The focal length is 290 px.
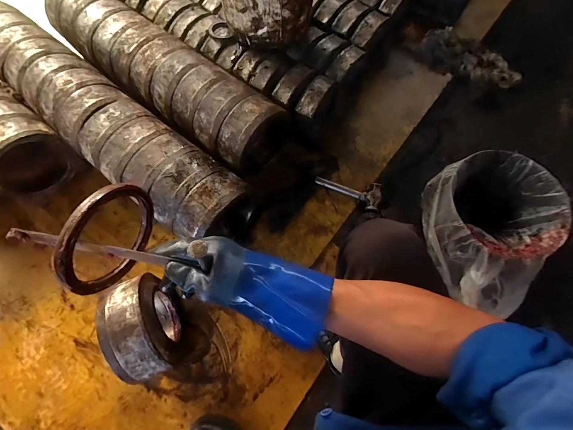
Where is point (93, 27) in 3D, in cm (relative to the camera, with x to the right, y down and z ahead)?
(-58.8, -57.1, 88.5)

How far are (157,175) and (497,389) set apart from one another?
726 mm

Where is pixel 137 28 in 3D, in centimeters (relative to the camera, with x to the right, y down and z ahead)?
(-45.1, -56.3, 87.8)

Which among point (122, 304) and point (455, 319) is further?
point (122, 304)

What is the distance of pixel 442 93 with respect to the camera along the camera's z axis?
42.10 inches

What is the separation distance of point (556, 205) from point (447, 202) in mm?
242

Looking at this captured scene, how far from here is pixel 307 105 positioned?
842 mm

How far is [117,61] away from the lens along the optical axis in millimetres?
872

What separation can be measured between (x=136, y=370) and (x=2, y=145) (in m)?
0.671

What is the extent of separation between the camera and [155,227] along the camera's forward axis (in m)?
0.901

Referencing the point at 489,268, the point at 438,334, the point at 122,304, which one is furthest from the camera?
the point at 489,268

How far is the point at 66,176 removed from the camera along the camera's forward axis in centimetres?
91.4

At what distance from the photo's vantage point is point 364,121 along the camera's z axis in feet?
3.347

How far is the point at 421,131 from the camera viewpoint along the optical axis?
3.381 ft

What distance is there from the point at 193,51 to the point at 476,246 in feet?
3.100

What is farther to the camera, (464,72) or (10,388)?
(464,72)

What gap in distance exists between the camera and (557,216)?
68.9cm

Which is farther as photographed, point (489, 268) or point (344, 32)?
point (344, 32)

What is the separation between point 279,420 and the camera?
27.91 inches

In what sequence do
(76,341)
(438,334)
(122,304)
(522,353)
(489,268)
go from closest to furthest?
(522,353) → (438,334) → (122,304) → (489,268) → (76,341)

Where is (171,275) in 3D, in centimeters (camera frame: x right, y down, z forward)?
(-13.4, 7.0, 33.9)

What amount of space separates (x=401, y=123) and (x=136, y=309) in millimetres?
973

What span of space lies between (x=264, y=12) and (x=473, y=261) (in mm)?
845
